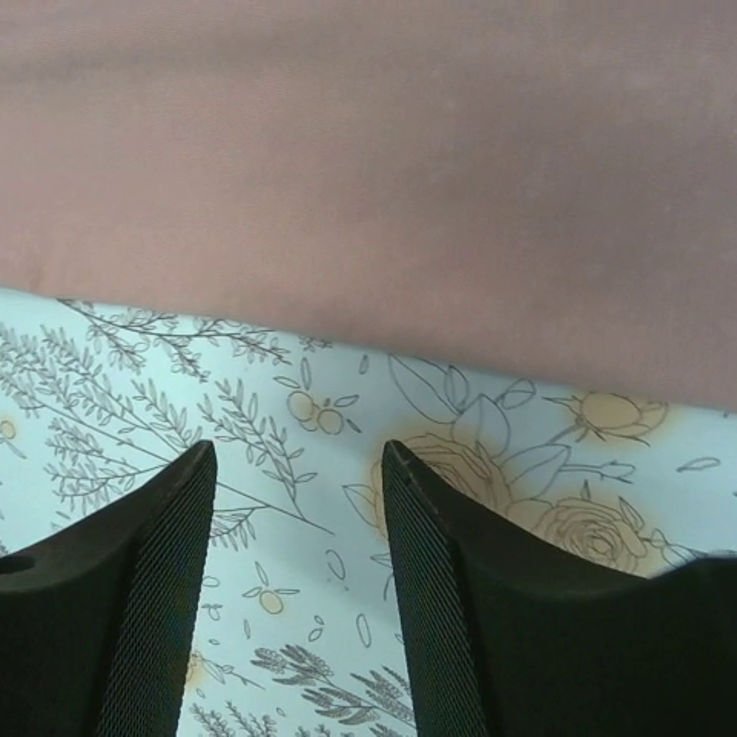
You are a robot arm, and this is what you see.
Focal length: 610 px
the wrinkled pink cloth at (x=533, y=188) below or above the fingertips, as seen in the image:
above
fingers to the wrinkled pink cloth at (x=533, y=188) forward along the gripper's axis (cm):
4.3
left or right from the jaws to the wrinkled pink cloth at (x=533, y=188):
right
